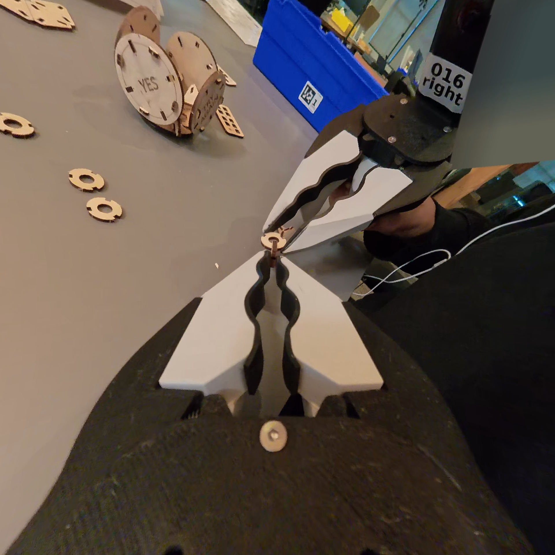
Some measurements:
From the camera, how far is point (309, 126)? 44.2 centimetres.
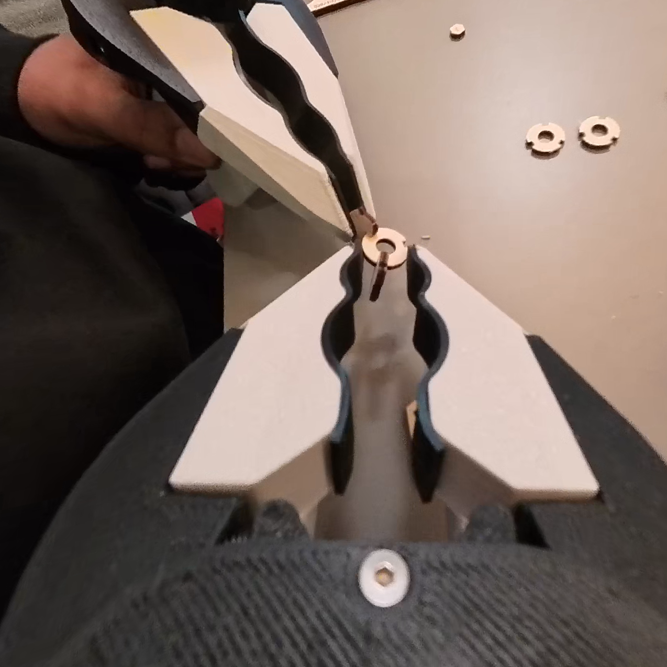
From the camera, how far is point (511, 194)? 18.0 centimetres.
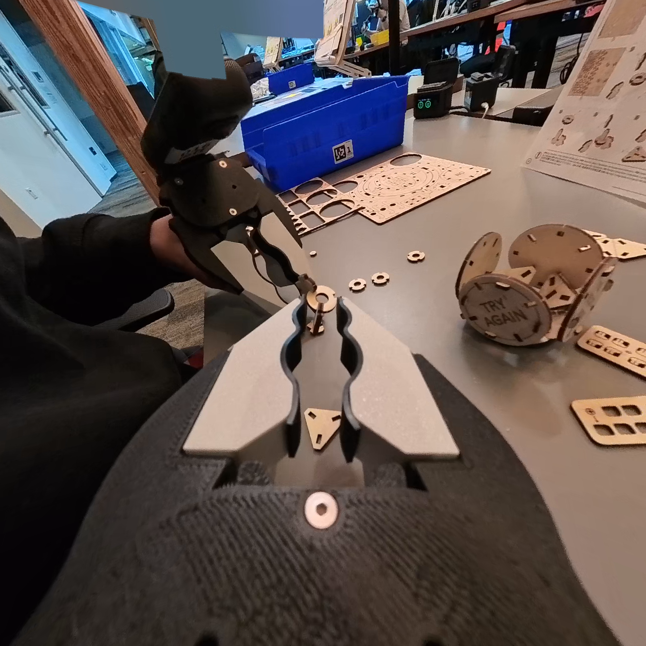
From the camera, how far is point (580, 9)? 143.3 centimetres.
